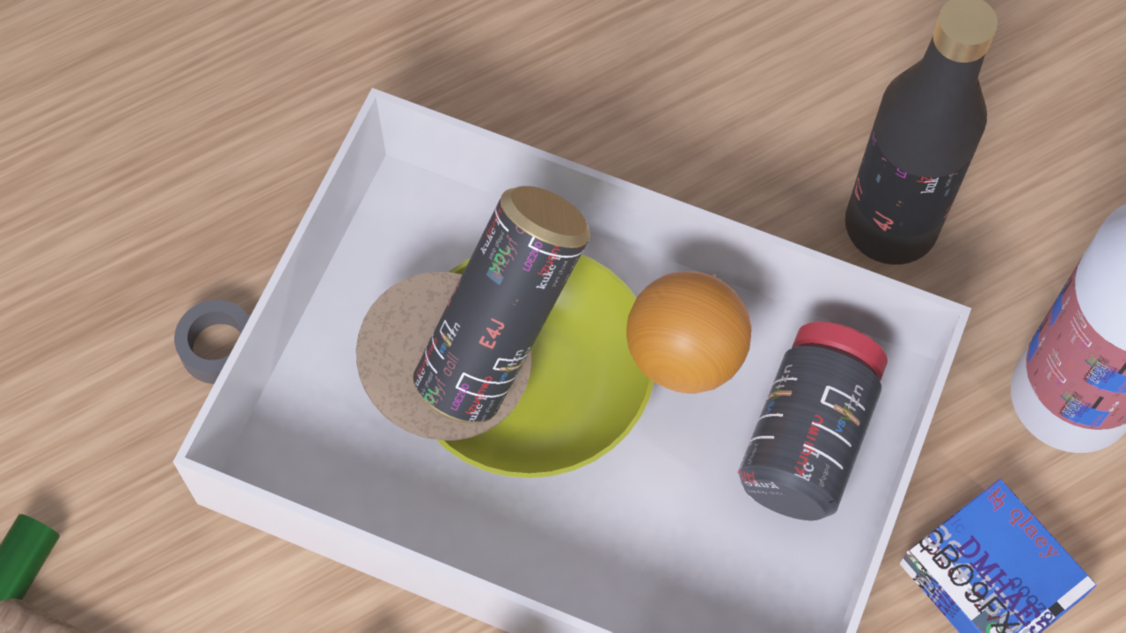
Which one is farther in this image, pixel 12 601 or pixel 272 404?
pixel 272 404

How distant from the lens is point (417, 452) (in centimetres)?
108.1

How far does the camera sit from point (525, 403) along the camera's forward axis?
109.0 centimetres

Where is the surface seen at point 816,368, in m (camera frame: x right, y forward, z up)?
(0.146, 1.040, -0.030)

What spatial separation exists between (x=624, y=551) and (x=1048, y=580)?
24.1cm

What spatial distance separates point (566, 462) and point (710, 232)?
162 millimetres

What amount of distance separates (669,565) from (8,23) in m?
0.570

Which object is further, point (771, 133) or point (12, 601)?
point (771, 133)

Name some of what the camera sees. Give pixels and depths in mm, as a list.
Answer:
- bottle (923, 140): 1002 mm

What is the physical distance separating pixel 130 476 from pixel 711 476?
34.5cm

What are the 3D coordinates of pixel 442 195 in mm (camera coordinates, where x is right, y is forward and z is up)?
(-77, 1151, 77)

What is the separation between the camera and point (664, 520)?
106.4 centimetres

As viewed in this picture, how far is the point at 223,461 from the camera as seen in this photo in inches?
42.18

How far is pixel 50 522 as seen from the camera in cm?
106.5

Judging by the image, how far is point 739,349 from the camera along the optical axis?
1.021 metres

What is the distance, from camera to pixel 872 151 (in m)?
1.052

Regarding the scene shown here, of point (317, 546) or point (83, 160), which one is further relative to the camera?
point (83, 160)

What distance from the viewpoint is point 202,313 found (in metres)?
1.099
